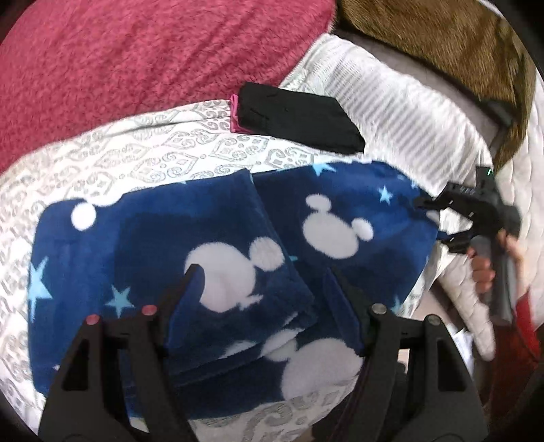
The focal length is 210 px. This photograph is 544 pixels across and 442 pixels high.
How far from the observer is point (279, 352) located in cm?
11.6

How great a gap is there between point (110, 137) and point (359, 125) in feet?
2.026

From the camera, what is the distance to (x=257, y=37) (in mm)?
372

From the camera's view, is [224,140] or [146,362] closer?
[146,362]

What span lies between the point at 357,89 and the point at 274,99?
0.284 metres

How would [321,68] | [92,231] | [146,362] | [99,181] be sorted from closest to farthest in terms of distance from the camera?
[146,362] < [92,231] < [99,181] < [321,68]

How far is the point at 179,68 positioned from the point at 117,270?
0.410 meters

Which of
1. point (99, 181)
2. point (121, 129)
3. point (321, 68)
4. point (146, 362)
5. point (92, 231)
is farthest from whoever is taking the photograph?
point (321, 68)

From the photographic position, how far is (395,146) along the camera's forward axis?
467 mm

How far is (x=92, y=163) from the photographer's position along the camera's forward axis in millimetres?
253

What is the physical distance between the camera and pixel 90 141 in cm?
27.3

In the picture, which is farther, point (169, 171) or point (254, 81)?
point (254, 81)

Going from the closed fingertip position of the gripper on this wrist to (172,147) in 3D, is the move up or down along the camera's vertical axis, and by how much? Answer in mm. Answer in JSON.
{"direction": "up", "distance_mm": 152}

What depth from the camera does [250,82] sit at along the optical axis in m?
0.437

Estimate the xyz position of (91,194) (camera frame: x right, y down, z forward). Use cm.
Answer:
(-24.3, -3.3, 22.2)

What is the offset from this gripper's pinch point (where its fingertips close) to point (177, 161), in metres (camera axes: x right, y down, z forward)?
(-0.128, -0.119, 0.159)

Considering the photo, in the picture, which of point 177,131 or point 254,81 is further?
point 254,81

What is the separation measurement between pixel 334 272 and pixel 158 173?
0.267 metres

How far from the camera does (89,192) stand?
0.223 m

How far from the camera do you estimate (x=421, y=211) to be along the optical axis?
25.3cm

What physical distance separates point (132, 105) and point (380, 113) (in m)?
0.619

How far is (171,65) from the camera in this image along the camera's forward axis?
0.315m

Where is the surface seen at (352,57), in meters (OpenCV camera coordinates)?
(0.281, -0.506, 0.473)

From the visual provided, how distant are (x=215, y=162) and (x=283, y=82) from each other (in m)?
0.402

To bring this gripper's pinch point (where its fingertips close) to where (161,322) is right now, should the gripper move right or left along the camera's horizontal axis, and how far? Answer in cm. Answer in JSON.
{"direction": "left", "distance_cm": 3.9}

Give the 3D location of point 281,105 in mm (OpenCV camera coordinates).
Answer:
(39, -245, 410)

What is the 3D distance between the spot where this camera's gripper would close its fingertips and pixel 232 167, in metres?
0.202
